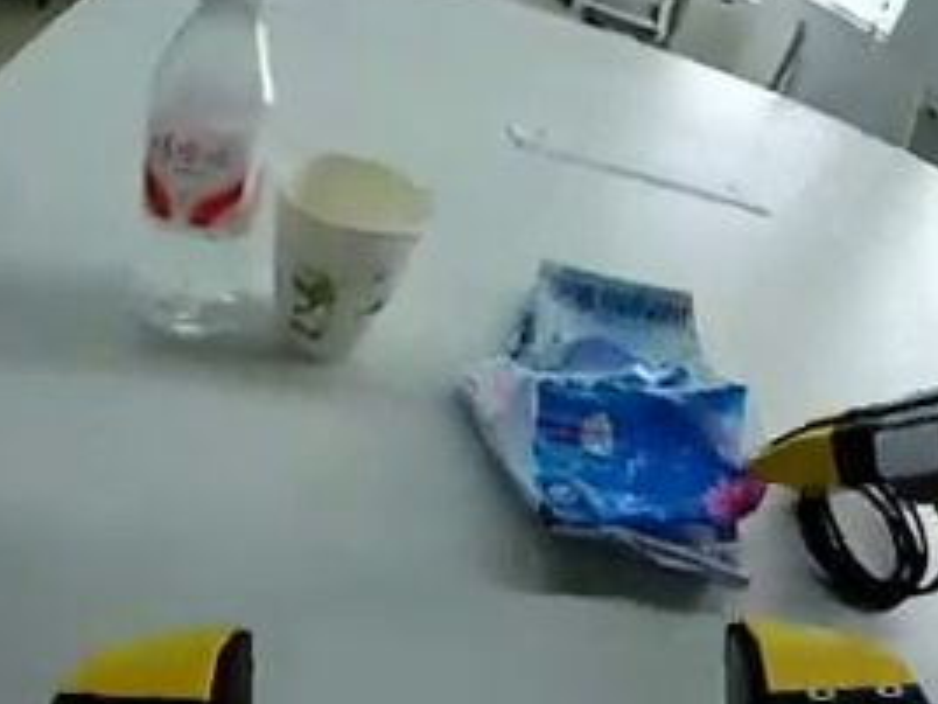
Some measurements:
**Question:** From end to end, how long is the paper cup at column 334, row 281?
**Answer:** Approximately 95 mm.

